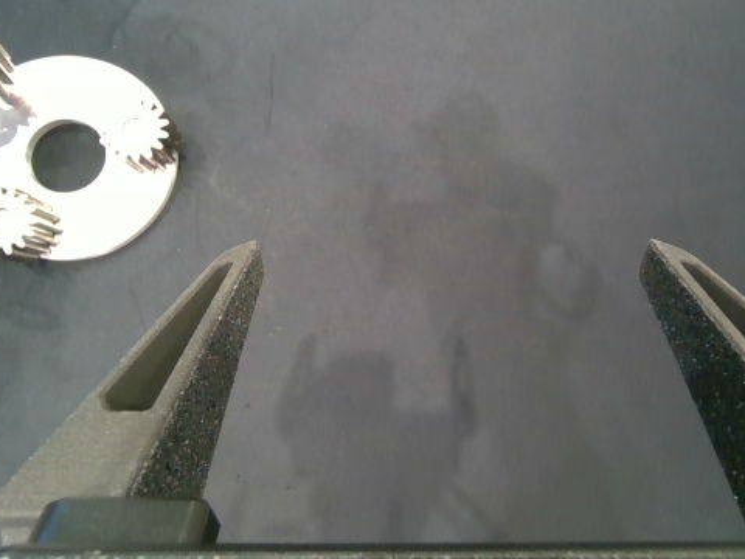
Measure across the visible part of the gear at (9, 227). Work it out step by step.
True size ≈ 4.1 cm
Opposite edges: (8, 254), (12, 191)
Size in the image = √((12 − 8)² + (254 − 191)²) = 63 px
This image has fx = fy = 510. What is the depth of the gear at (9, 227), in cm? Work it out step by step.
Distance from the camera = focal length × true size / size in the image = 510 × 4.1 / 63 = 33.2 cm
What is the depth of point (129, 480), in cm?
6.8
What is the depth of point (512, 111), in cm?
37.0
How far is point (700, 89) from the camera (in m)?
0.387
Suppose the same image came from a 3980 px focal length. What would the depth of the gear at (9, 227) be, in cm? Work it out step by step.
Distance from the camera = focal length × true size / size in the image = 3980 × 4.1 / 63 = 259.0 cm
